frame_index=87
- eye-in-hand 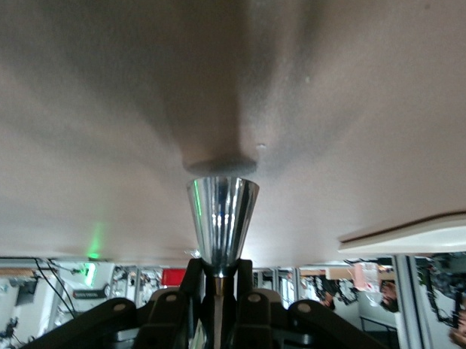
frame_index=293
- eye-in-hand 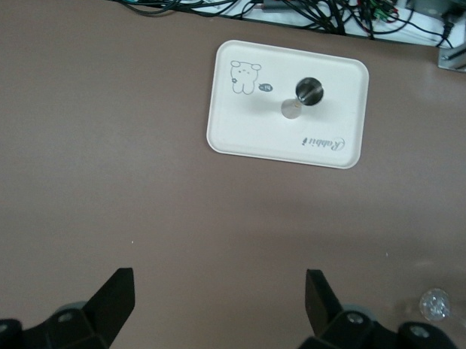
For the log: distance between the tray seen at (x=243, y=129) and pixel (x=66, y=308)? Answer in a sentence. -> That's roughly 19.4 in.
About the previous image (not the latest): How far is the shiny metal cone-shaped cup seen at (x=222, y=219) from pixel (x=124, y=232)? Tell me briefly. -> 12.3 in
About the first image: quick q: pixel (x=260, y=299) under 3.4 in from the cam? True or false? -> False.
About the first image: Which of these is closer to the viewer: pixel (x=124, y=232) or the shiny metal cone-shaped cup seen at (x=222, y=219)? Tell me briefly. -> Looks like the shiny metal cone-shaped cup seen at (x=222, y=219).
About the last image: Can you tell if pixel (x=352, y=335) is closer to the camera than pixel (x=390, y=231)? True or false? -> True.
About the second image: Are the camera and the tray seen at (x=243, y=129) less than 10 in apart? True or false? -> False.
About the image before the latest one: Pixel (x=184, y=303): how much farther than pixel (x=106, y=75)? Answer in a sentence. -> Pixel (x=184, y=303) is 1.1 in farther back.
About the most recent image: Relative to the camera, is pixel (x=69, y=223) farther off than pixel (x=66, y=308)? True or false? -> True.
